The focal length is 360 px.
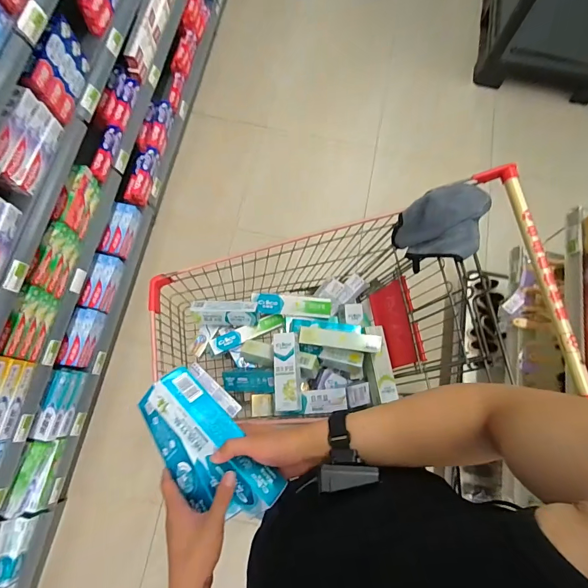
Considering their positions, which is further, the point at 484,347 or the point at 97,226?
the point at 484,347

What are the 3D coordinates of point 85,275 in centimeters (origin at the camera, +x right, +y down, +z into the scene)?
(-69.6, -5.9, 118.6)

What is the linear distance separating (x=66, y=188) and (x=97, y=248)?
0.238 metres

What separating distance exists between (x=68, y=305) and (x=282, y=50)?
175.1 cm

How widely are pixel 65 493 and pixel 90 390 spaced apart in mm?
392

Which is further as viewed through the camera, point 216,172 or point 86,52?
point 216,172

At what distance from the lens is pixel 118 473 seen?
1408 millimetres

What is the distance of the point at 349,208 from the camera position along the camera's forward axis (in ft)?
5.543

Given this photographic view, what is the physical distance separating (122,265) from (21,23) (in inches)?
28.41

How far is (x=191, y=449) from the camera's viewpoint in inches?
18.13

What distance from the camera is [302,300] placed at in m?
0.994

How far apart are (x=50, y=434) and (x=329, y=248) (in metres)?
1.046

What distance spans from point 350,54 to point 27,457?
7.531 ft

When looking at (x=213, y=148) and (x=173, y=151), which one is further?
(x=213, y=148)

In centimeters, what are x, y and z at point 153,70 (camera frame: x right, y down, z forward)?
(-53.8, -84.9, 138.3)

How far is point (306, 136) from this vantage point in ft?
6.020

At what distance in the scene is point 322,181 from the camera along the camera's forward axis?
1738mm

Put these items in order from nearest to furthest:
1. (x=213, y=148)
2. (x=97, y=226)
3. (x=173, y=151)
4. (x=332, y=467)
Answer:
(x=332, y=467), (x=97, y=226), (x=173, y=151), (x=213, y=148)

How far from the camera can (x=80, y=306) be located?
1.205 meters

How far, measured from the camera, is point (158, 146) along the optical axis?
4.750ft

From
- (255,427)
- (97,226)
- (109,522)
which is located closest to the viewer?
(255,427)

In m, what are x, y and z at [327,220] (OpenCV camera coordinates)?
(0.157, -0.340, 1.669)

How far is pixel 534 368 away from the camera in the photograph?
1049 millimetres
